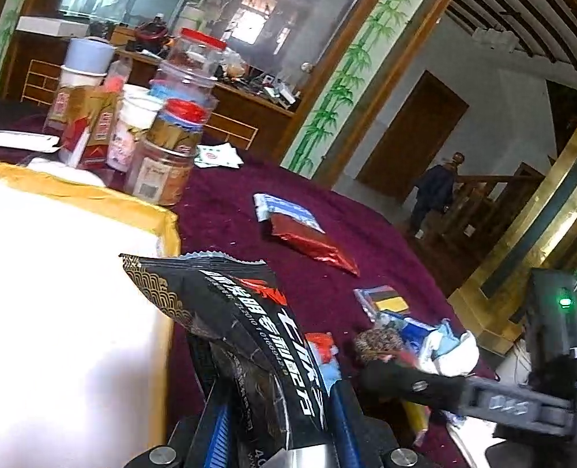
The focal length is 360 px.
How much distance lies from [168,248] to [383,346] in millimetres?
243

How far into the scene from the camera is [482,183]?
3309 mm

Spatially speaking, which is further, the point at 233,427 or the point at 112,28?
the point at 112,28

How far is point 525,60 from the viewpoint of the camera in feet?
11.175

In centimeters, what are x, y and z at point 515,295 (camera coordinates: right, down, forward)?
(147.8, 33.4, 194.2)

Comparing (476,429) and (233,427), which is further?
(476,429)

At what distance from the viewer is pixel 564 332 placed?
15.2 cm

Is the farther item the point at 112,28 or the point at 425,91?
the point at 425,91

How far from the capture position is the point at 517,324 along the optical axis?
6.852ft

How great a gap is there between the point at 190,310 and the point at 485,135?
5.690 meters

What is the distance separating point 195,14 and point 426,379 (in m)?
1.500

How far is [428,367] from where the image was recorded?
0.399 m

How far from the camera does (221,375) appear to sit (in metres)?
0.110

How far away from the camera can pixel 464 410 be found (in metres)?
0.140

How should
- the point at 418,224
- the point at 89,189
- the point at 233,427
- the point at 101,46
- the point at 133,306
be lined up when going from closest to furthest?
the point at 233,427
the point at 133,306
the point at 89,189
the point at 101,46
the point at 418,224

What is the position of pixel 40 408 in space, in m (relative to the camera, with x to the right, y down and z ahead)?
(-0.157, 0.101, 0.161)

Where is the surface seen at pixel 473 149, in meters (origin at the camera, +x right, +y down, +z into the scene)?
(2.785, -1.391, 4.784)

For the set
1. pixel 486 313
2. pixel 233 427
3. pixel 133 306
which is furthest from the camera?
pixel 486 313

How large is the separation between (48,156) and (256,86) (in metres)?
1.033

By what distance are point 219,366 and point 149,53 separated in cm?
134.5

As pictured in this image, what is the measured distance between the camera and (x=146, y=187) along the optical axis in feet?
1.360

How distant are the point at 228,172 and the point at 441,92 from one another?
489.8cm

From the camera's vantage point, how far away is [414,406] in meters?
0.308
